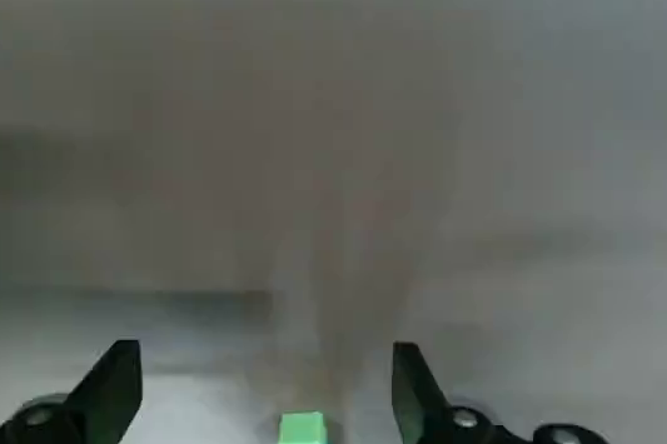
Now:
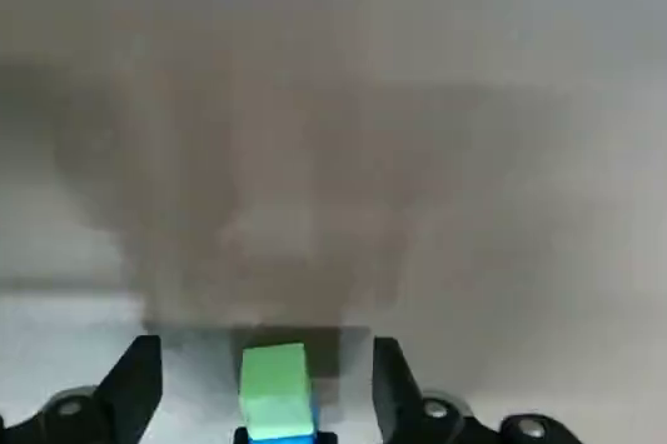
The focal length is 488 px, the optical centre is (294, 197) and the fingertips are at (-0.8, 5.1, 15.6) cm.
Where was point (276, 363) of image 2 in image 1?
[302, 420]
